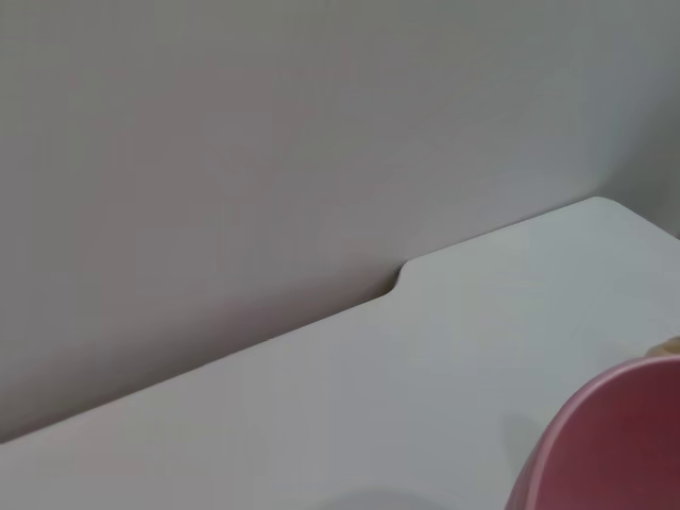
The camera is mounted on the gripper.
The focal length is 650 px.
Query: How far back from the lens is the spot at pixel x=679, y=223?
Result: About 110.7 centimeters
Query: The spot at pixel x=243, y=84 and the spot at pixel x=494, y=152: how much farther off is the second one?
Result: About 22.2 centimeters
Query: Looking at this photo, what's the depth of the spot at pixel x=511, y=377?
Result: About 45.3 centimeters
Query: Which is farther out, the spot at pixel x=554, y=57 or the spot at pixel x=148, y=436?
Result: The spot at pixel x=554, y=57
Query: So how far is the spot at pixel x=381, y=217 from the spot at pixel x=554, y=57?
Result: About 18.7 centimeters
